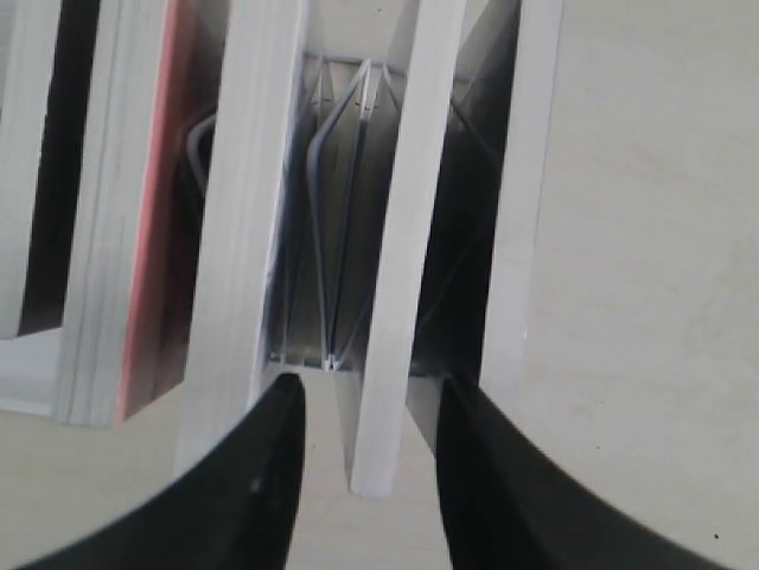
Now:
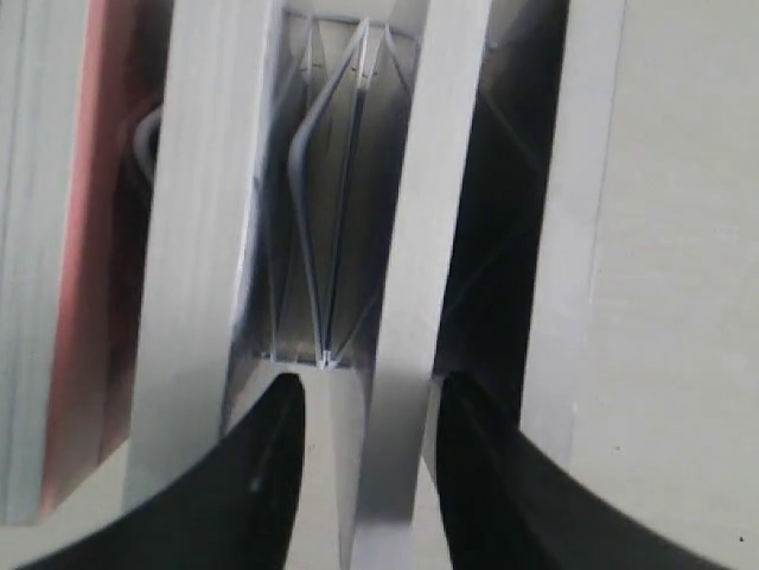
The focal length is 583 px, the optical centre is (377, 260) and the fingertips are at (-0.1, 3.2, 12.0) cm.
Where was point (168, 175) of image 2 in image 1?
[220, 159]
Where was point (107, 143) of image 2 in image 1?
[170, 139]
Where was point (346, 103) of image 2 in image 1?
[351, 132]
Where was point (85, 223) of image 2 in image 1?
[154, 205]
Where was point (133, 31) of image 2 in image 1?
[189, 59]
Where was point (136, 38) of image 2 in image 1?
[191, 65]
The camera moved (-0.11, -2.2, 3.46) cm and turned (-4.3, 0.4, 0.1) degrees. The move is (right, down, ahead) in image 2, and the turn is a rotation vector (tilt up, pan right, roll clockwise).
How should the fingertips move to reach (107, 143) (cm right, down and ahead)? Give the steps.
Same point in image 1: (170, 139)
Lens distortion: small
With the camera's turn undone = (170, 139) rotated by (4.3, -0.4, -0.1) degrees = (161, 93)
Parallax in x = 161 - 107 = 54 px
Pixels from centre = 161 - 377 = -216 px
Depth = (focal length * move right - pixels from centre * move ahead) / parallax = (583 * (-0.11) - (-216) * 3.46) / 54 = (-64.13 - (-747.36)) / 54 = 683.23 / 54 = 12.7 cm
Right of the camera = (x - centre x) * depth / focal length = (107 - 377) * 12.7 / 583 = -5.9 cm
Down from the camera = (y - centre y) * depth / focal length = (143 - 260) * 12.7 / 583 = -2.5 cm
Offset = (right, down, depth) - fingertips = (-5.9, -2.5, 12.7) - (-0.1, 3.2, 12.0) = (-5.8, -5.7, 0.7) cm
Is that point where the fingertips would close? no
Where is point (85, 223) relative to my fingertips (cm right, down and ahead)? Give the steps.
Same point in image 1: (154, 205)
Lens distortion: small
With the camera's turn undone = (154, 205) rotated by (4.3, -0.4, -0.1) degrees = (147, 161)
Parallax in x = 147 - 85 = 62 px
Pixels from centre = 147 - 377 = -230 px
Depth = (focal length * move right - pixels from centre * move ahead) / parallax = (583 * (-0.11) - (-230) * 3.46) / 62 = (-64.13 - (-795.8)) / 62 = 731.67 / 62 = 11.8 cm
Right of the camera = (x - centre x) * depth / focal length = (85 - 377) * 11.8 / 583 = -5.9 cm
Down from the camera = (y - centre y) * depth / focal length = (223 - 260) * 11.8 / 583 = -0.7 cm
Offset = (right, down, depth) - fingertips = (-5.9, -0.7, 11.8) - (-0.1, 3.2, 12.0) = (-5.8, -3.9, -0.2) cm
Is that point where the fingertips would close? no
